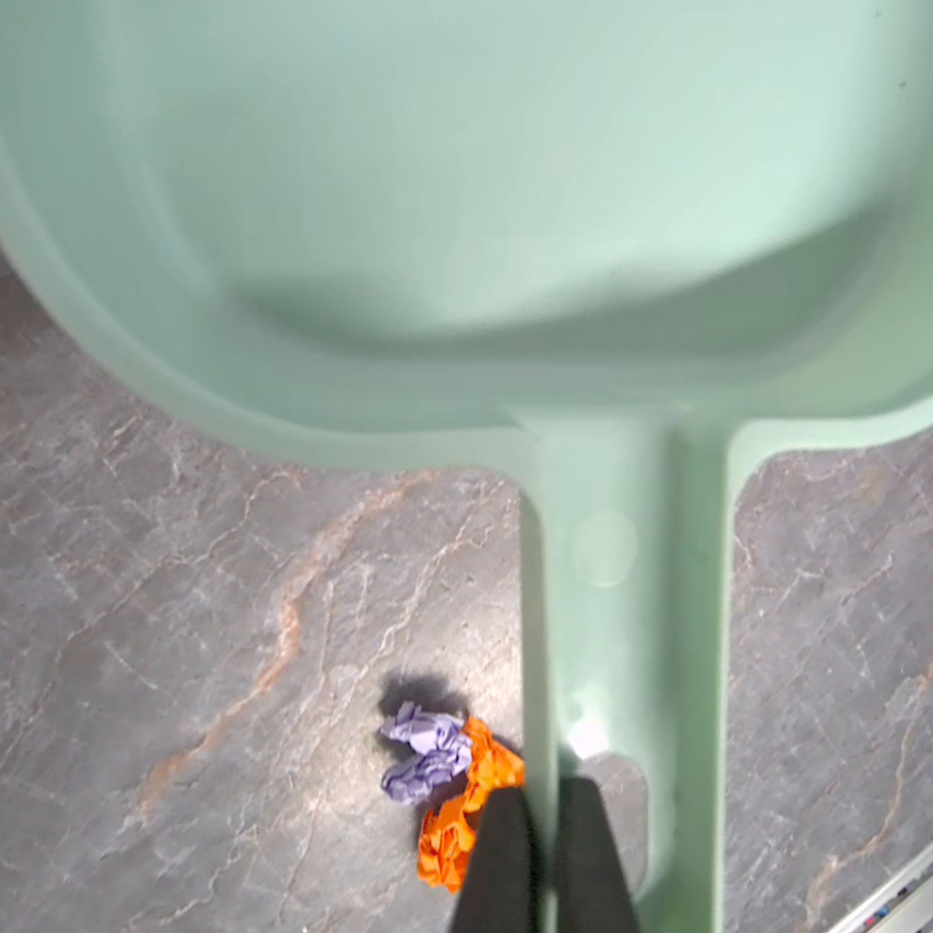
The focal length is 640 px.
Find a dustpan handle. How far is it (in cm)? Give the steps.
Location: (626, 484)
Edges: (525, 718), (724, 724)
Apparent span = √((724 - 525)² + (724 - 718)²) = 199 px
Actual span ≈ 2.7 cm
Distance = focal length × actual span / apparent span = 640 × 2.7 / 199 = 8.7 cm
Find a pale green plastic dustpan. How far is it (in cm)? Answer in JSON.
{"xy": [595, 201], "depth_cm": 10.5}
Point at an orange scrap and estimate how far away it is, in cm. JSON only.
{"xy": [451, 826], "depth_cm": 24.3}
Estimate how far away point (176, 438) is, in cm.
21.2
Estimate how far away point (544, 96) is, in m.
0.100
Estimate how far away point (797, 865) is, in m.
0.314
